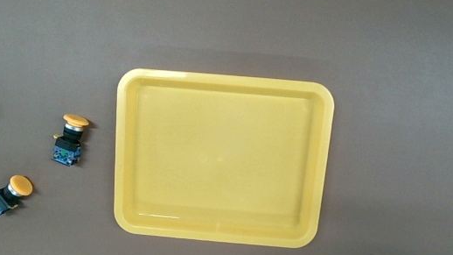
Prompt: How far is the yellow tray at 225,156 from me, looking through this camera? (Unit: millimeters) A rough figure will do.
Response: 563 millimetres.

